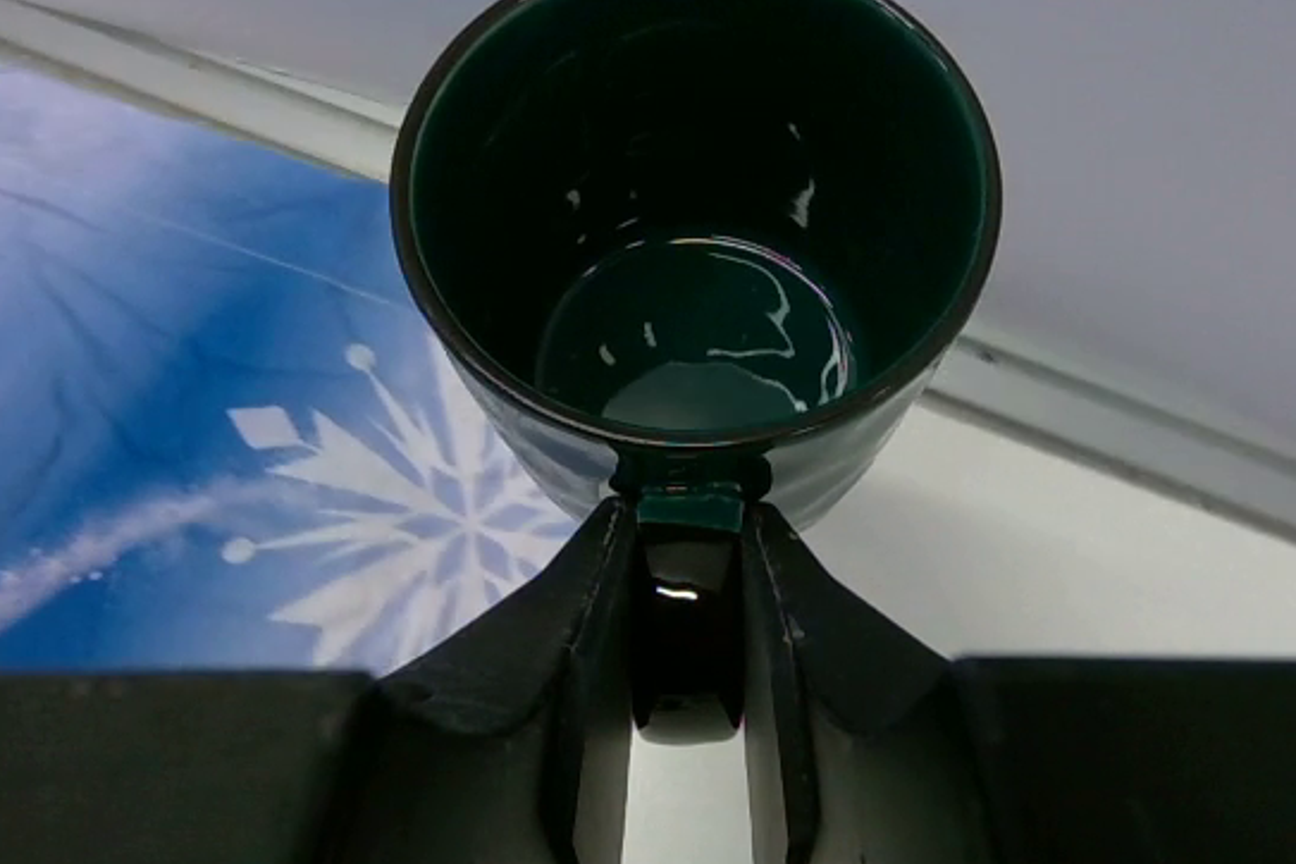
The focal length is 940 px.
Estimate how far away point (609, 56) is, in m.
0.161
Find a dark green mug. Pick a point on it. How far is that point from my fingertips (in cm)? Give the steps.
Where the fingertips would meet: at (686, 517), depth ≈ 14.9 cm
Dark green mug: at (698, 187), depth ≈ 19.0 cm
Ahead = object depth - fingertip depth = 19.0 - 14.9 = 4.1 cm
Right of the fingertips ≈ 0.2 cm
Down from the fingertips ≈ -6.1 cm
Straight-line distance = sqrt(ahead^2 + right^2 + down^2) = sqrt(4.1^2 + 0.2^2 + (-6.1)^2) = 7.4 cm
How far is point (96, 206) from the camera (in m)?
0.374
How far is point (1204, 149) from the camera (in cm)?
26.6
